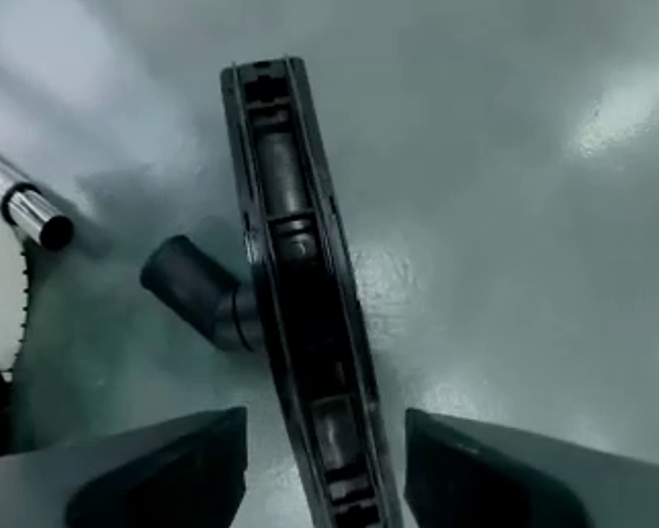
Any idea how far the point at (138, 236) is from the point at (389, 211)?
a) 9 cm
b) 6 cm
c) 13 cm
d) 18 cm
d) 18 cm
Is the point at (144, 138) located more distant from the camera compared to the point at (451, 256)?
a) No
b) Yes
b) Yes
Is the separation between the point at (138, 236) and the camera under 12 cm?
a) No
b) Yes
a) No
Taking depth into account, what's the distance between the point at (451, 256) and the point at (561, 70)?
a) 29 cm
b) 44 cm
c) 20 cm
c) 20 cm
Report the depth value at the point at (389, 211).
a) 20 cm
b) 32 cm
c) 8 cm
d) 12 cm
a) 20 cm
